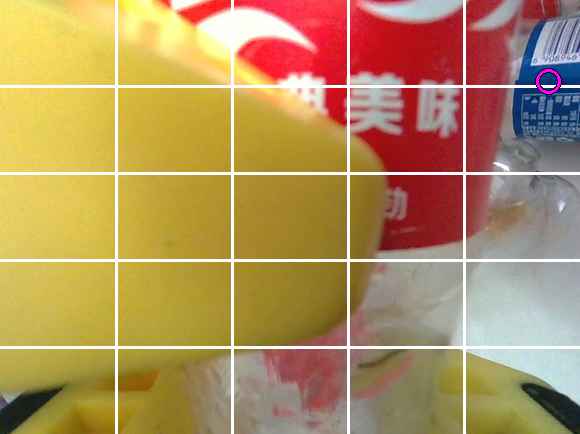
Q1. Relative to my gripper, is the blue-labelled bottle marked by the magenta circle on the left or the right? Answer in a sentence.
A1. The blue-labelled bottle marked by the magenta circle is positioned to the gripper's right.

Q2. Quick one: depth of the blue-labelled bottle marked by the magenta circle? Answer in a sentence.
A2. Seen from the camera, the blue-labelled bottle marked by the magenta circle lies at a depth of 151 millimetres.

